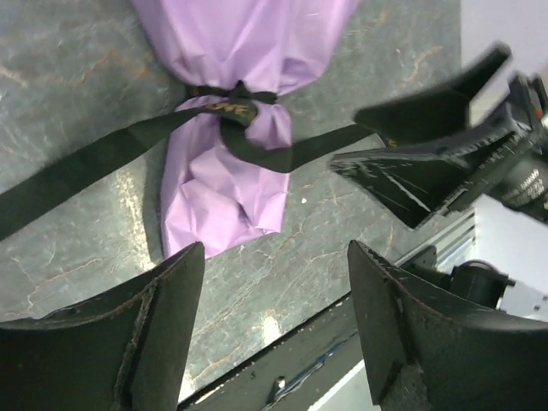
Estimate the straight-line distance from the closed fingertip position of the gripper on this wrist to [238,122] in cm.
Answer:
13.3

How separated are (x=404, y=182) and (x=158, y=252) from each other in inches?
8.08

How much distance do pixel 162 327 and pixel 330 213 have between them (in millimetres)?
350

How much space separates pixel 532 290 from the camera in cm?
42.6

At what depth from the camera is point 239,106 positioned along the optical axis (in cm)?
23.9

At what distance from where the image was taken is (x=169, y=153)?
0.265 metres

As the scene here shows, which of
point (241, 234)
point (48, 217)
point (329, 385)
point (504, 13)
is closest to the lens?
point (48, 217)

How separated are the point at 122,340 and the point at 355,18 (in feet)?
1.524

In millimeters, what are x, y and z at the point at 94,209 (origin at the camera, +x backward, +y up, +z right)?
(-251, -2, -139)

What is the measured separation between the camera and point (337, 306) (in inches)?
17.95

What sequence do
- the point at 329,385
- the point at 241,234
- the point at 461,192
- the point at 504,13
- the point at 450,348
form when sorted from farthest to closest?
the point at 504,13 > the point at 329,385 > the point at 241,234 > the point at 461,192 > the point at 450,348

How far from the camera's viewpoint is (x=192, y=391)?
1.055 feet

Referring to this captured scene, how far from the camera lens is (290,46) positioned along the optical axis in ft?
1.021

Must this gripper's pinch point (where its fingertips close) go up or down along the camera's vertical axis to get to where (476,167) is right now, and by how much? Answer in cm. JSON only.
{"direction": "up", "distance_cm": 4.1}

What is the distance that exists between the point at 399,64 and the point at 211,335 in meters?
0.454

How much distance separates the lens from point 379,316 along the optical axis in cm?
10.2

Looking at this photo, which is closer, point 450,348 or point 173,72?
point 450,348

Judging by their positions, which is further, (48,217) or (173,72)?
(173,72)

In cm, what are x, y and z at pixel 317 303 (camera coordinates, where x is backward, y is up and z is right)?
(-43.0, -12.4, 4.9)

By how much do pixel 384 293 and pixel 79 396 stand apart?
0.077 m

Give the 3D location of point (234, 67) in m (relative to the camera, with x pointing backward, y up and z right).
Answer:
(-0.273, 0.114, -0.036)

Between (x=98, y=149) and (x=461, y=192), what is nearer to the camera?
(x=461, y=192)

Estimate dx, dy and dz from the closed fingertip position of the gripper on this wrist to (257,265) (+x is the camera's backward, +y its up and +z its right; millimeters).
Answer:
(-210, -44, -21)

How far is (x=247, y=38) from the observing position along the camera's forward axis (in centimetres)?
27.4

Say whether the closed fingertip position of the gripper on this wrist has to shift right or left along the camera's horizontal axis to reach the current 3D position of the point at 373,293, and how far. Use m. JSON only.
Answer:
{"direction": "right", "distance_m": 0.032}

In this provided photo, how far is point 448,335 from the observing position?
6.1 cm

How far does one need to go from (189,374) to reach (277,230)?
0.162 m
